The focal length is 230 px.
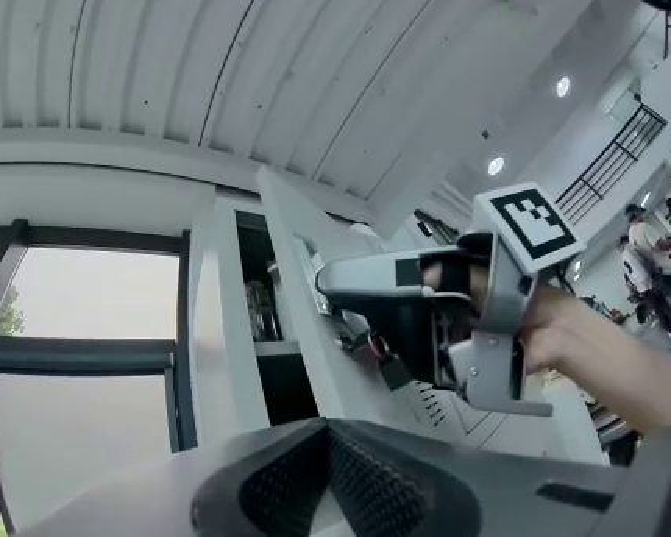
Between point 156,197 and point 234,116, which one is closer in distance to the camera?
point 156,197

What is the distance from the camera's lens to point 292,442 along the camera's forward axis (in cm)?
7.9

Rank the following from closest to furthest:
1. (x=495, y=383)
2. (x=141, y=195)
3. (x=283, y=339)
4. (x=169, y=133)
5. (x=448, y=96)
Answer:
(x=495, y=383)
(x=283, y=339)
(x=141, y=195)
(x=169, y=133)
(x=448, y=96)

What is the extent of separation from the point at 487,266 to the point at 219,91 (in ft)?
4.577

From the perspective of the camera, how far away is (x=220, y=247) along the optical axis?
0.290m

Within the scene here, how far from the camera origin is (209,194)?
109.9 cm

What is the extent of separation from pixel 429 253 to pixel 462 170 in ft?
19.467

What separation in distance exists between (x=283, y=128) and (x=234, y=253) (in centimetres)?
127.1

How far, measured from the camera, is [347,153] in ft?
5.008

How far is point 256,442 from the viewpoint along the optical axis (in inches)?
3.03

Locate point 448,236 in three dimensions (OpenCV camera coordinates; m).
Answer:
(2.739, -0.819, 5.492)

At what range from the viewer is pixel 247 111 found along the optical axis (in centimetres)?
112.4

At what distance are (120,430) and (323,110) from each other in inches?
70.38

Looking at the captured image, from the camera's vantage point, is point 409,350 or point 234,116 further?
point 234,116

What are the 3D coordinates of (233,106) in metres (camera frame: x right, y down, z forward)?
(-0.519, -0.866, 1.077)

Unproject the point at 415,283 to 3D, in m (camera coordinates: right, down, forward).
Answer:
(0.051, 0.009, 0.145)

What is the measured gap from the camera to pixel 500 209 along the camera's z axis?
5.59 inches

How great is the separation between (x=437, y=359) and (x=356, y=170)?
1670 millimetres

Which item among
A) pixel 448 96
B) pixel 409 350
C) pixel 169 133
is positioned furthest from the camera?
pixel 448 96

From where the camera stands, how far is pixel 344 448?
0.274 ft

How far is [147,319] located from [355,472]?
3.663 ft

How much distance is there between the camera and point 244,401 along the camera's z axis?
17.6 cm

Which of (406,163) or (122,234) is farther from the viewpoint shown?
(406,163)
